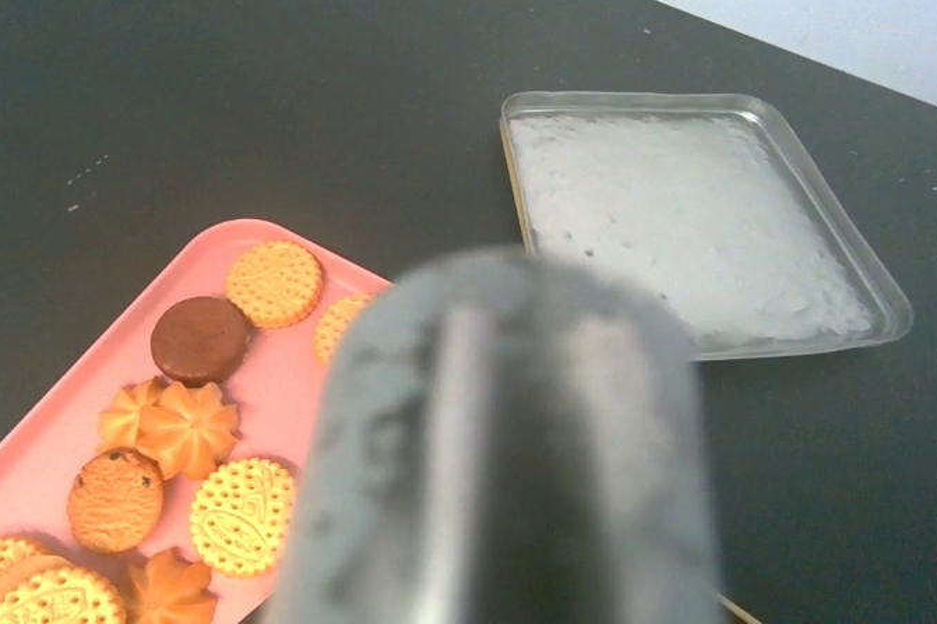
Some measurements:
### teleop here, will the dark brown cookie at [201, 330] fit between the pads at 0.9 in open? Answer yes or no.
No

